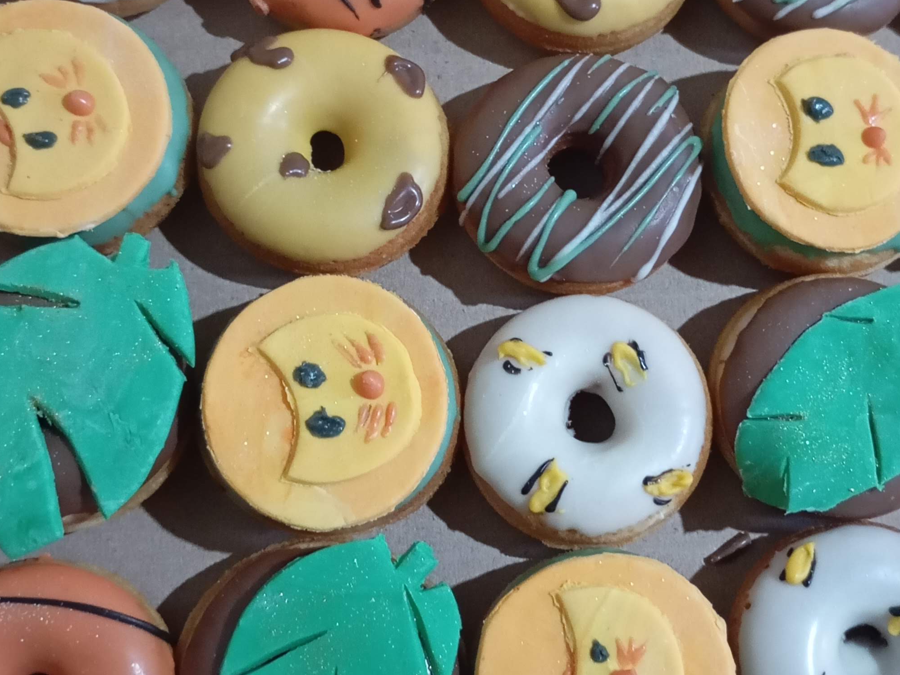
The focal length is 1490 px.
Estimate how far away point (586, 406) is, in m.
0.314
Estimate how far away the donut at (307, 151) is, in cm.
35.3
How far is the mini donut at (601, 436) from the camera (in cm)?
32.5
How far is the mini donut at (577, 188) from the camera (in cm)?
35.9
